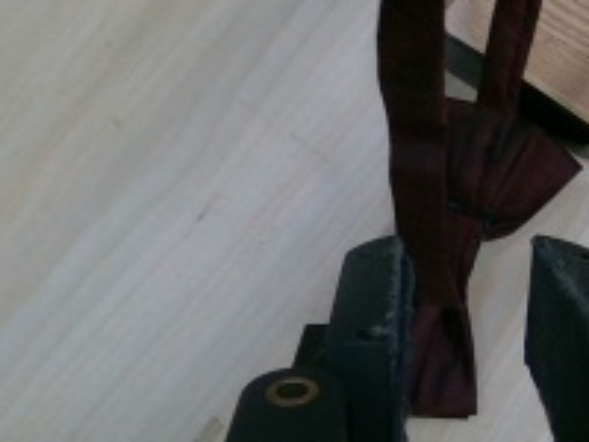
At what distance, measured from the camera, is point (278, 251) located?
0.253 metres

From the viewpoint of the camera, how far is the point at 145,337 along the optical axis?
0.257 meters

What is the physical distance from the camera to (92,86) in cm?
28.1

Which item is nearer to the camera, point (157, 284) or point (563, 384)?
point (563, 384)

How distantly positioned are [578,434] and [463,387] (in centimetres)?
15.8

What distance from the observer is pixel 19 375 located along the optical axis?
0.866 ft

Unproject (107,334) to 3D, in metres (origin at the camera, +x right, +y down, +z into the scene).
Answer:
(-0.070, 0.044, 0.260)

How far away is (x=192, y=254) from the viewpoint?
0.260m

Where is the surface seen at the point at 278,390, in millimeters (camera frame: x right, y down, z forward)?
(-2, 19, 74)

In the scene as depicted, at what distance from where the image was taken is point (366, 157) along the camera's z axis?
25.3cm

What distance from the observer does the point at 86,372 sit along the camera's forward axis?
10.20 inches

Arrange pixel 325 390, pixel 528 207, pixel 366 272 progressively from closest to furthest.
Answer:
pixel 325 390
pixel 366 272
pixel 528 207

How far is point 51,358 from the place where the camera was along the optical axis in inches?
10.35

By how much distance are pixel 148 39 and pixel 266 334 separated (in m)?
0.130

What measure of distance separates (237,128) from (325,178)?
1.62 inches

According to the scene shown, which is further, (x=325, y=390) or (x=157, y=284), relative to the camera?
(x=157, y=284)

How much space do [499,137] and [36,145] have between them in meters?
0.184

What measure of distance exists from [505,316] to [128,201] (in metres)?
0.154

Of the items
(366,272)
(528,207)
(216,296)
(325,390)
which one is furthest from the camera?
(216,296)

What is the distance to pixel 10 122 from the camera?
0.933 feet

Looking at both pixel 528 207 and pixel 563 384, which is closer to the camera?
pixel 563 384

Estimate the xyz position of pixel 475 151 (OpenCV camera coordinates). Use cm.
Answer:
(6.8, -2.6, 23.5)
